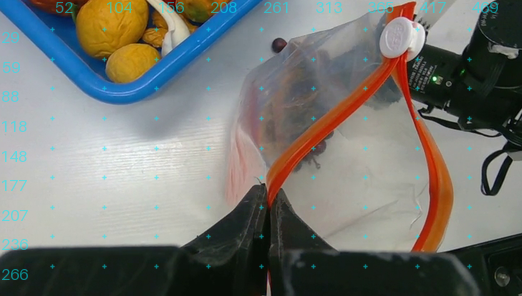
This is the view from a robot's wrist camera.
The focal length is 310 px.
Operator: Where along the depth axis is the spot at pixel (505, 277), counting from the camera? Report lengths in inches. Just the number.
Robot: 17.9
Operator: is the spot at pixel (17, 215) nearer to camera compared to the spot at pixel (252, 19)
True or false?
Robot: true
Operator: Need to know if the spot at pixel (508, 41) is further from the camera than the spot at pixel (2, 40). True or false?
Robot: false
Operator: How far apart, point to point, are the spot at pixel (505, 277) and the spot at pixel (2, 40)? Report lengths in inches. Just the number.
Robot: 30.0
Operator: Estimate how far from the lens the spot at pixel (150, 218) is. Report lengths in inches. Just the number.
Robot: 15.1
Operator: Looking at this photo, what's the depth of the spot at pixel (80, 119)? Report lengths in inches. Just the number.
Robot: 15.2
